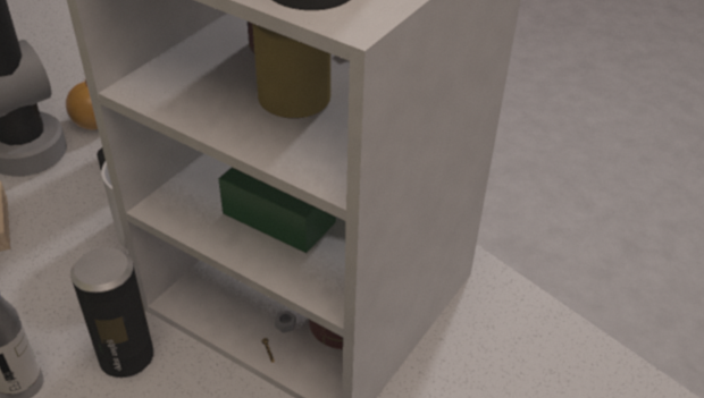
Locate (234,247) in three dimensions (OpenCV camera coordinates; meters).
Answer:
(-0.104, 0.043, 0.724)

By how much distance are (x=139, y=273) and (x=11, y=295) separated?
15.9 cm

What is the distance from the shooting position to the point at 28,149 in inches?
38.95

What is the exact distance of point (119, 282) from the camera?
2.317 ft

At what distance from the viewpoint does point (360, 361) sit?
692 mm

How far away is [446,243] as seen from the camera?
0.771 m

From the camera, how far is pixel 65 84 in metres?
1.151

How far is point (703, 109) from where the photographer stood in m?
2.636

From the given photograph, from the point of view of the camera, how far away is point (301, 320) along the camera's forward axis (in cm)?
83.3

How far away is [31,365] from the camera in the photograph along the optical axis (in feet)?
2.474

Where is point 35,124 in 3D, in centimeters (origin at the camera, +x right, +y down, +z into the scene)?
(-37.9, -9.0, 99.4)

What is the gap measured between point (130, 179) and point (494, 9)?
0.353 meters

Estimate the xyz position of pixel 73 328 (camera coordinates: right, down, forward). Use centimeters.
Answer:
(-28.3, 13.2, 83.3)

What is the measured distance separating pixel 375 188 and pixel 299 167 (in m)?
0.066

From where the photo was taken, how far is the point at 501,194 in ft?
7.554
